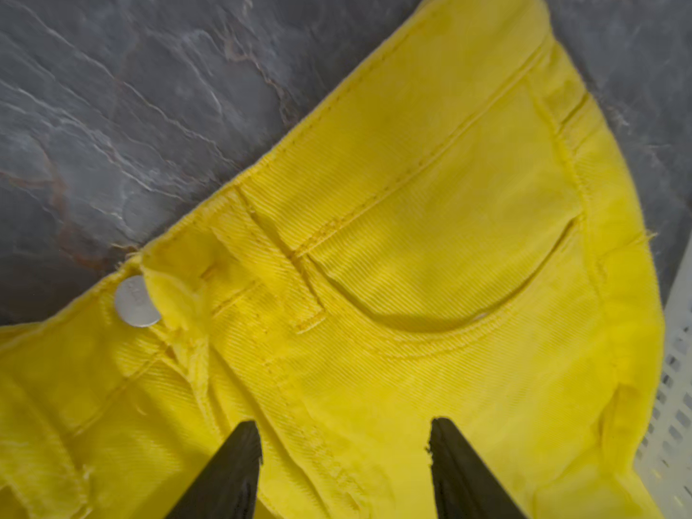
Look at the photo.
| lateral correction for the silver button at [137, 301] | left |
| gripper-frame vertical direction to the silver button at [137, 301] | up |
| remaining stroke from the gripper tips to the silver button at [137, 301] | 3 centimeters |
